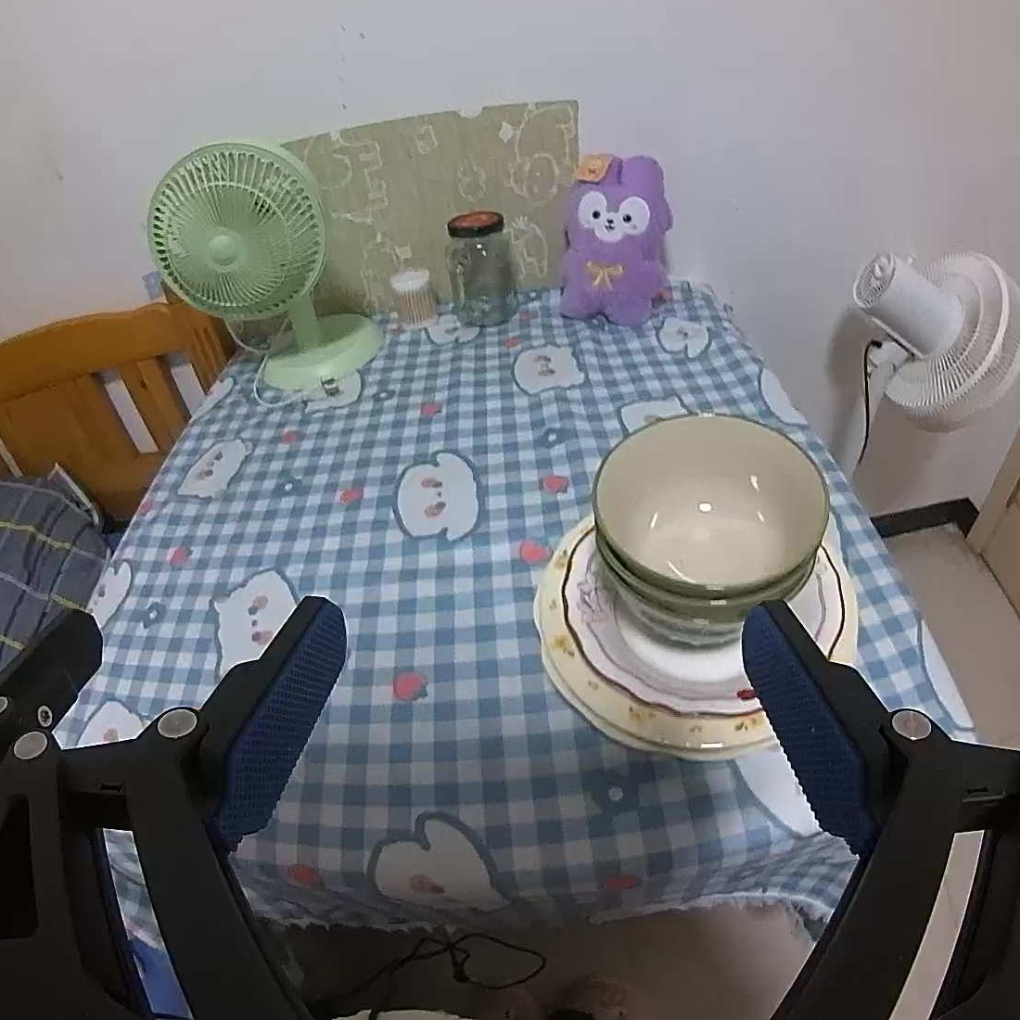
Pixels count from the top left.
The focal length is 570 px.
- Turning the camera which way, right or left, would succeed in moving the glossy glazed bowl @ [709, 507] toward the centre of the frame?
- Right
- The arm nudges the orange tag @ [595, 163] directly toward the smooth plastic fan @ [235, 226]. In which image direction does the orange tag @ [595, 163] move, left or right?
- Left
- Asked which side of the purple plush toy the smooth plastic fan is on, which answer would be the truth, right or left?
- Left
